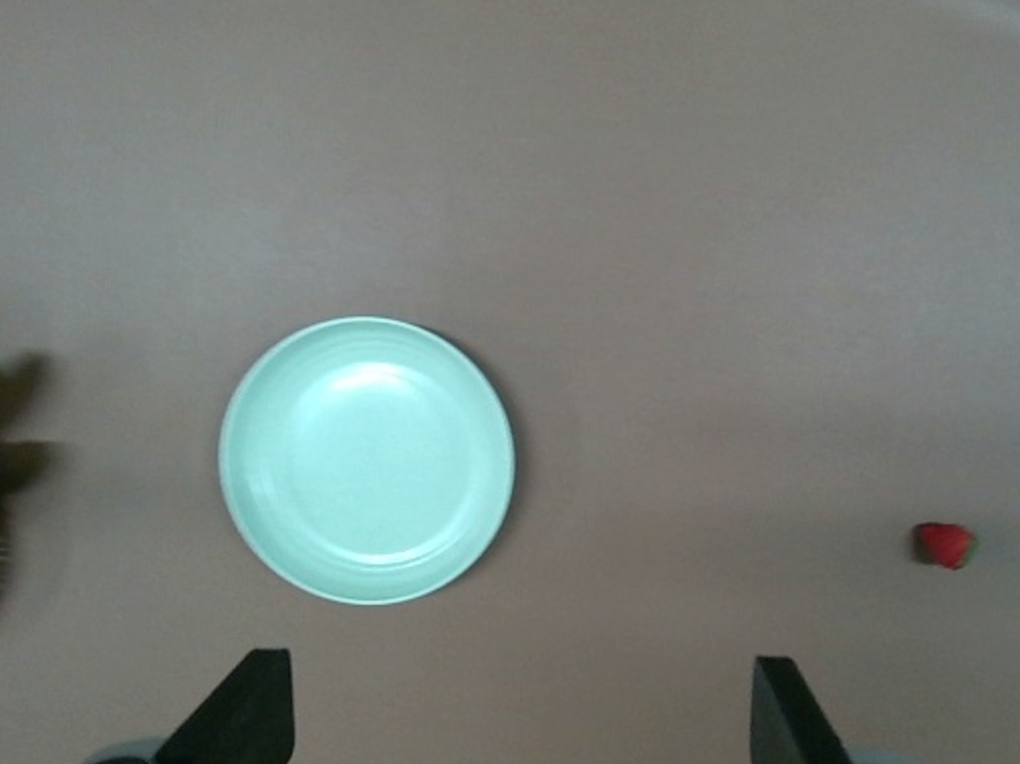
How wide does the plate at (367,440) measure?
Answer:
Around 19.9cm across.
